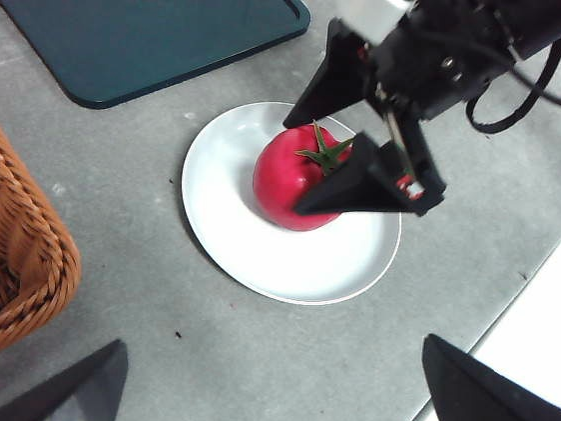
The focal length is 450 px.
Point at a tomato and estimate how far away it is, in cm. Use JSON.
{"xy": [303, 154], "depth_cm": 32.3}
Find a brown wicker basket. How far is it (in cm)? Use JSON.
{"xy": [15, 265], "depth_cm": 28.0}
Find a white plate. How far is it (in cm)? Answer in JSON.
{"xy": [323, 265], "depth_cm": 36.4}
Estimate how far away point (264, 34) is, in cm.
45.4
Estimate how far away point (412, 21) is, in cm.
25.5
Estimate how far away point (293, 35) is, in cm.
47.0
